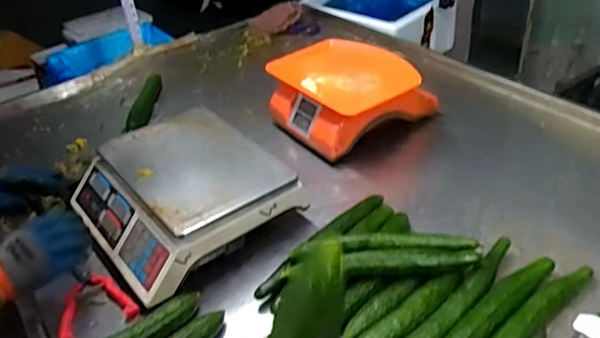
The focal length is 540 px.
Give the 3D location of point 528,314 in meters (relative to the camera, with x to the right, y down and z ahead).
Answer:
(0.301, 0.191, 0.716)

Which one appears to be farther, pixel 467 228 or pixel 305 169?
pixel 305 169

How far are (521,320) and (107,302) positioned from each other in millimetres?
606

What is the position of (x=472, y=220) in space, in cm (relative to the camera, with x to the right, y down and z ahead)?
(29.4, 8.8, 93.0)

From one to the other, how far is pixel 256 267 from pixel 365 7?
143.8cm

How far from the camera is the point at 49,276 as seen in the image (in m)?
0.784

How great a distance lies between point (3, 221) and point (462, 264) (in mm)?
974

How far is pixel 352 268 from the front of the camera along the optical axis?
2.468 feet

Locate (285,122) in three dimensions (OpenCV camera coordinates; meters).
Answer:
(-0.031, -0.101, 1.182)

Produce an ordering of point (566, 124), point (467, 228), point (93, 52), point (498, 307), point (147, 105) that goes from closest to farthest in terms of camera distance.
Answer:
point (498, 307) < point (467, 228) < point (566, 124) < point (147, 105) < point (93, 52)

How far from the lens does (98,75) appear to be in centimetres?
151.6

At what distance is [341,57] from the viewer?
3.880 feet

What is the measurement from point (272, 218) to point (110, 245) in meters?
0.278

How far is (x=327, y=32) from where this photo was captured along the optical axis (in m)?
1.803

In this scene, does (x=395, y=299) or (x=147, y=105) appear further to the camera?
(x=147, y=105)

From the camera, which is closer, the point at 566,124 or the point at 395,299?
the point at 395,299

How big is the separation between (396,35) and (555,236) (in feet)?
3.181

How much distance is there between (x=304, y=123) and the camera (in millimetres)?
1162

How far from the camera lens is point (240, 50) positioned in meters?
1.591

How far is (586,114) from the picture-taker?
3.657 ft

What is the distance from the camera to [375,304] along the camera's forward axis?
2.474 feet

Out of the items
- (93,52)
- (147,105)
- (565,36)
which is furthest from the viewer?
(93,52)

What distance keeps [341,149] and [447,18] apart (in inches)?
39.23
